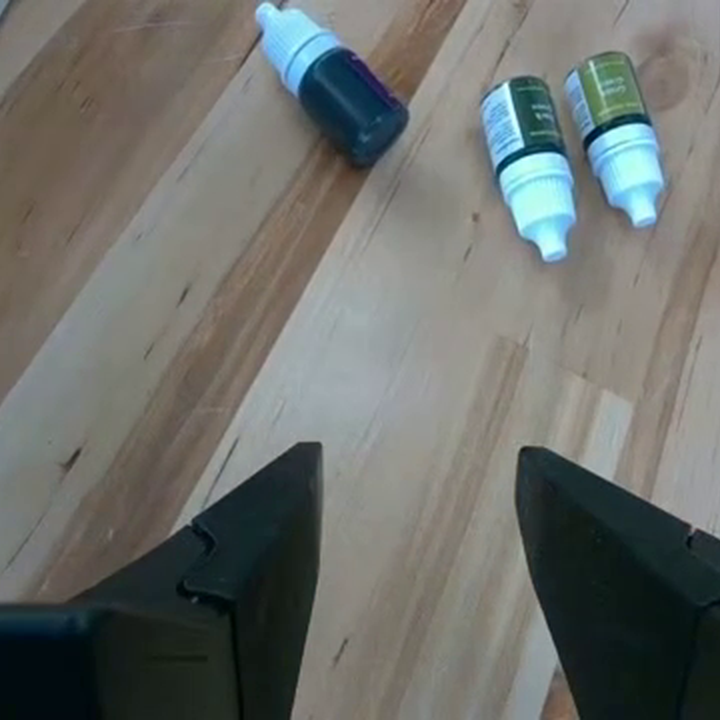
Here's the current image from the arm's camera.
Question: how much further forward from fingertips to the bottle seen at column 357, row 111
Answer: 3 inches.

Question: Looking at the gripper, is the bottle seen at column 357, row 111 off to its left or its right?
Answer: That's left.

